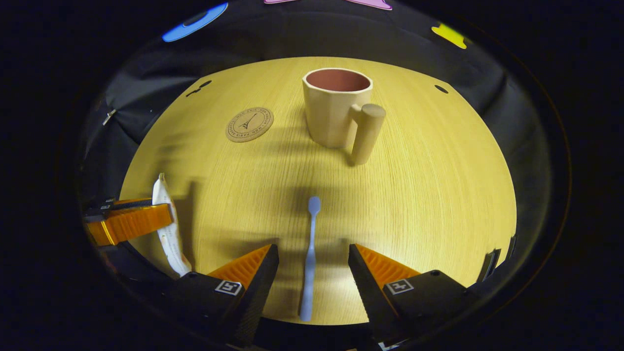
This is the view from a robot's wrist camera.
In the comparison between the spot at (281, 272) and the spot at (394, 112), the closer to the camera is the spot at (281, 272).
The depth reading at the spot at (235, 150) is 22.3 cm.
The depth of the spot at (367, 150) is 15.2 cm.
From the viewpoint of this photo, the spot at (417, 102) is 25.9 cm away.
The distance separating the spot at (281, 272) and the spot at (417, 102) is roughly 42.3 cm.
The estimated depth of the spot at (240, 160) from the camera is 21.3 cm.
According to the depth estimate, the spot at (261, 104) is 27.2 cm from the camera.
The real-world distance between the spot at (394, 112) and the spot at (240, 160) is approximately 27.8 cm.
